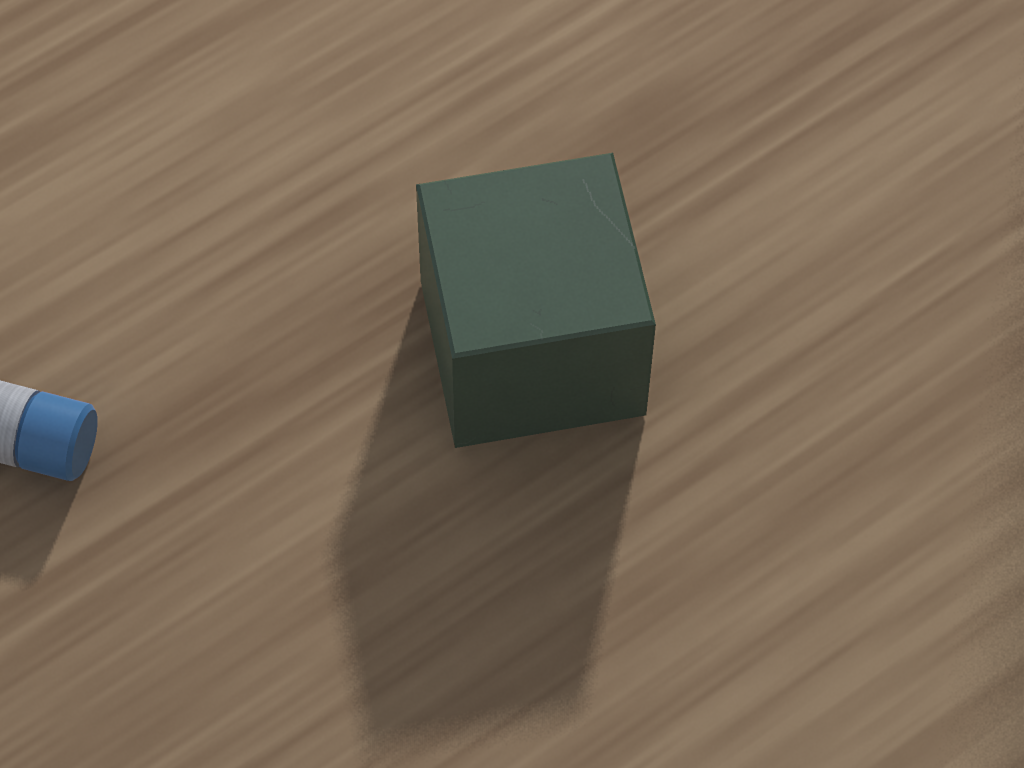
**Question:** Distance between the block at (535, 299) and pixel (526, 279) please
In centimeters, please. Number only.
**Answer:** 0.5

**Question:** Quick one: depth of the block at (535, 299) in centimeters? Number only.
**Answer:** 54.4

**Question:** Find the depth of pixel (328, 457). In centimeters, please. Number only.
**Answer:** 57.2

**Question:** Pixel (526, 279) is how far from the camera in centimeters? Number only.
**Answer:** 54.6

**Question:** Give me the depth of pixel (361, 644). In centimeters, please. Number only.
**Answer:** 55.3

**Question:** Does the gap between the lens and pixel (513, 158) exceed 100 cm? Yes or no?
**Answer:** no

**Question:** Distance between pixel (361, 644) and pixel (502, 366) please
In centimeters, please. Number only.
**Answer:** 6.3

